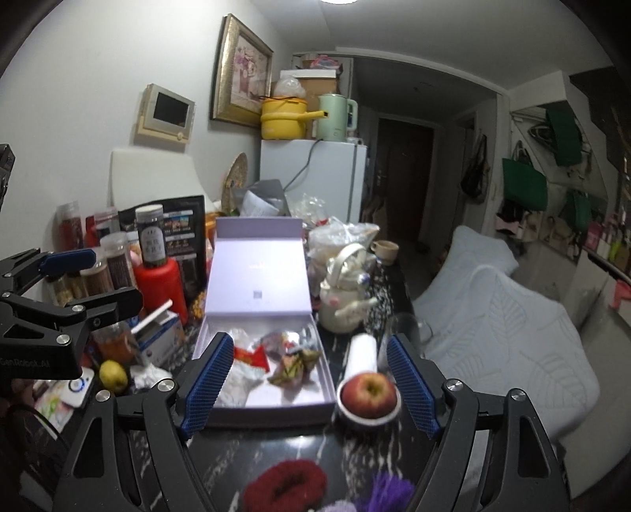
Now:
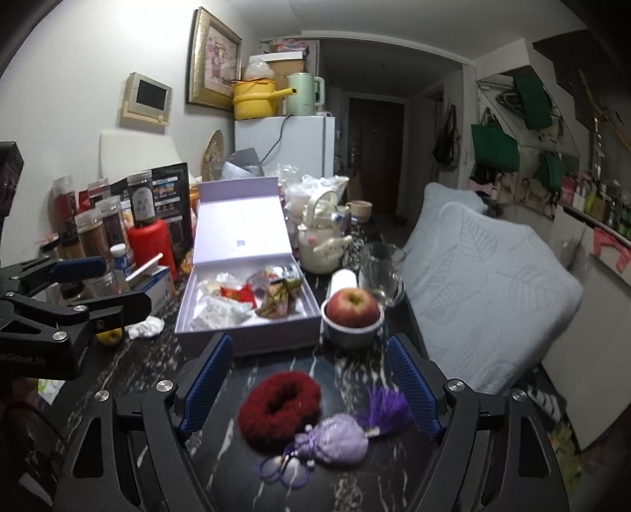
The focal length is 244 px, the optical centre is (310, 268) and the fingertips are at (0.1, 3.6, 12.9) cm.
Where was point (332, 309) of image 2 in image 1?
[348, 397]
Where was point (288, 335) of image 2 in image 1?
[299, 413]
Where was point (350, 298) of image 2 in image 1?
[369, 387]
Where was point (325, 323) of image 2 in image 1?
[340, 409]
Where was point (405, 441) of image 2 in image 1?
out of view
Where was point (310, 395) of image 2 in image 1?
[316, 485]
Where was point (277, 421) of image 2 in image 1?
[282, 509]
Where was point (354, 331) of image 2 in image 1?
[368, 422]
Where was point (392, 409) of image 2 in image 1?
[393, 495]
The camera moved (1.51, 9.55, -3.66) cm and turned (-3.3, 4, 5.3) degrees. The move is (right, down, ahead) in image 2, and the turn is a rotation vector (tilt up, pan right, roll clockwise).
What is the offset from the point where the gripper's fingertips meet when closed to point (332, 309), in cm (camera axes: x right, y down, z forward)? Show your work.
Match in image 1: (348, 397)
Lens distortion: too large to triangulate
Depth by eye ≈ 34.6 cm
Right of the camera = (x − centre x) × depth / focal length = (332 − 310) × 34.6 / 244 = 3.1 cm
Down from the camera = (y − centre y) × depth / focal length = (309 − 268) × 34.6 / 244 = 5.8 cm
Offset = (right, down, depth) − fingertips = (3.1, 5.8, 34.6) − (0.1, 3.6, 12.9) = (3.0, 2.2, 21.7) cm
If I closed now, would that point be between the fingertips? no
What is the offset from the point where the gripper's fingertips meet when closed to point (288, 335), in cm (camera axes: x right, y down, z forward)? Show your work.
Match in image 1: (299, 413)
Lens distortion: too large to triangulate
Depth by eye ≈ 35.1 cm
Right of the camera ≈ -3.3 cm
Down from the camera ≈ 9.9 cm
Offset = (right, down, depth) − fingertips = (-3.3, 9.9, 35.1) − (0.1, 3.6, 12.9) = (-3.4, 6.3, 22.2) cm
If I closed now, would that point be between the fingertips? no
